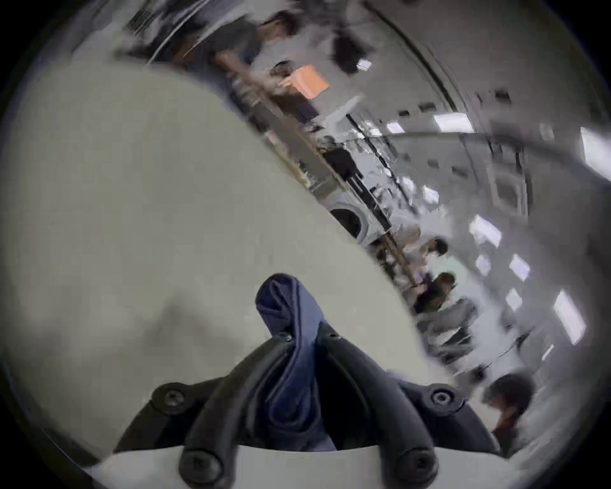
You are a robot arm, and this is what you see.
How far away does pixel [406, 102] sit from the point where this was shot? 5.0 meters
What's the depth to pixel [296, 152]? 1.2 meters
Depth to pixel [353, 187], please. 1.3 meters
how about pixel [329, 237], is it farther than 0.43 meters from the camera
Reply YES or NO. YES
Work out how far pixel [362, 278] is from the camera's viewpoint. 0.8 meters
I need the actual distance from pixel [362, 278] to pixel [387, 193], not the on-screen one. 1.0 meters
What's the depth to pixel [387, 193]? 1.5 meters
